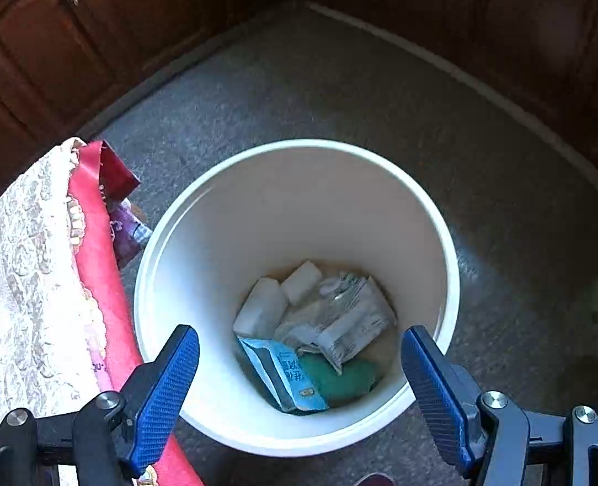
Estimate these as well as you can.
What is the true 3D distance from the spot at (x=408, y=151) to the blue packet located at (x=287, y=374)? 69.5 cm.
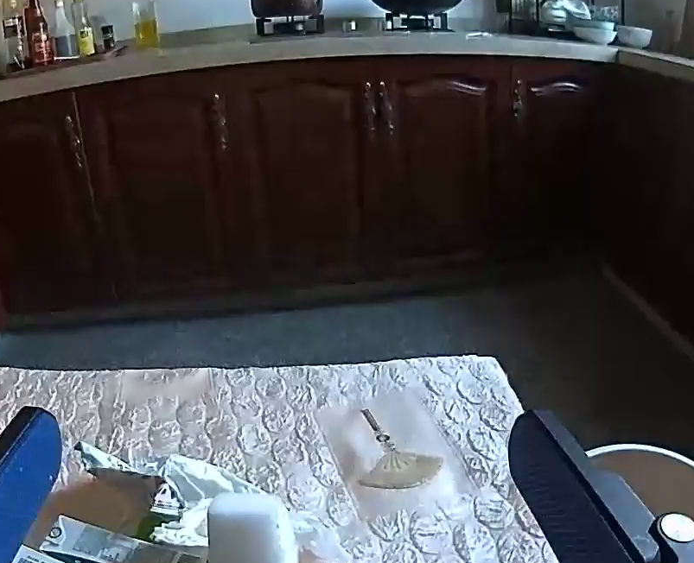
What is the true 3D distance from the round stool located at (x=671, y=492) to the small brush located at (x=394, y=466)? 37.6 cm.
